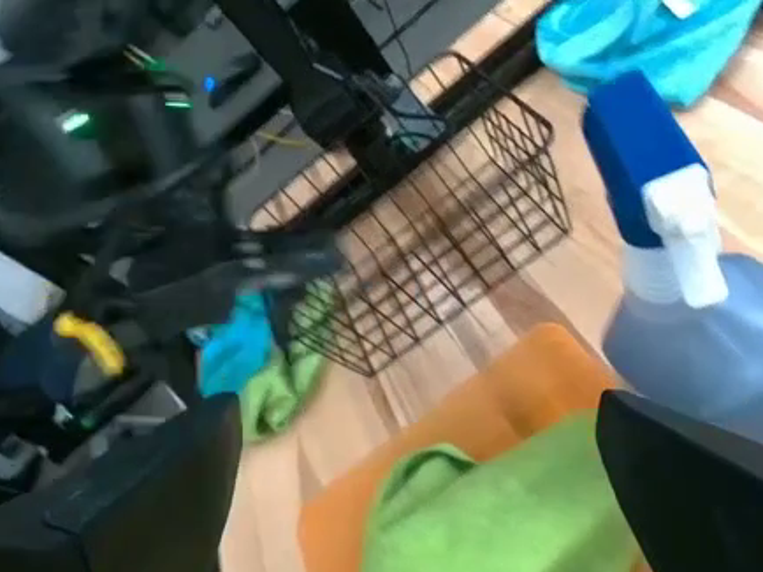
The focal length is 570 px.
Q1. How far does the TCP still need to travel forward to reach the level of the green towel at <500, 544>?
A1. 16.4 cm

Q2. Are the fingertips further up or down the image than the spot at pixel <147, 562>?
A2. up

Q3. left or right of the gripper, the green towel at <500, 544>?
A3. right

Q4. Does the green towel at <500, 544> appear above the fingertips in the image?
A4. no

